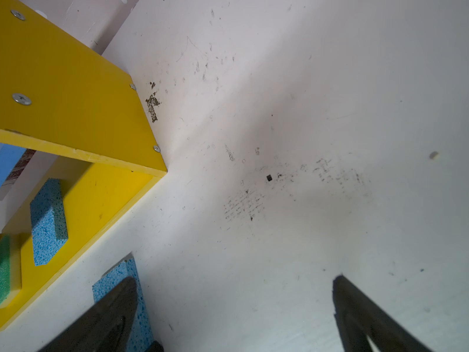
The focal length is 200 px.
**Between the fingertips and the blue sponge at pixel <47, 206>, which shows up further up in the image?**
the blue sponge at pixel <47, 206>

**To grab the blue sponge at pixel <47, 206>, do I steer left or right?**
left

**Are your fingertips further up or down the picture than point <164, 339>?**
up

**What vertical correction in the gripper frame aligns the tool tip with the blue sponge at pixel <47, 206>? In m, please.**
down: 0.116

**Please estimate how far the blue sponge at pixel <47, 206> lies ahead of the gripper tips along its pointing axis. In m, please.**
0.226

